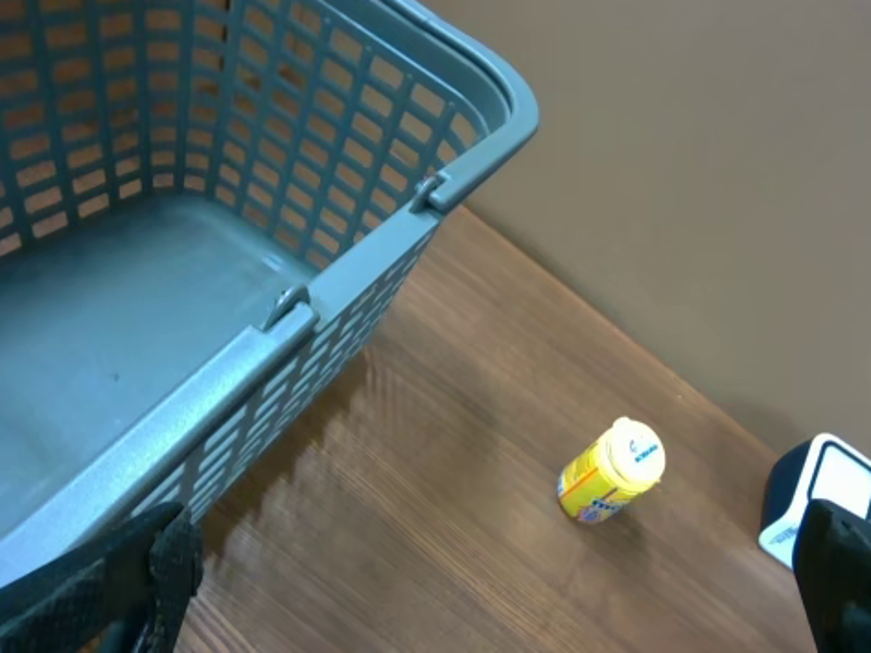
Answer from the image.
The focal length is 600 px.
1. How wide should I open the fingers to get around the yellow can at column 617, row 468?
Somewhere near 5.3 cm.
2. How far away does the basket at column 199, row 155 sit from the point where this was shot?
Maybe 50.7 cm.
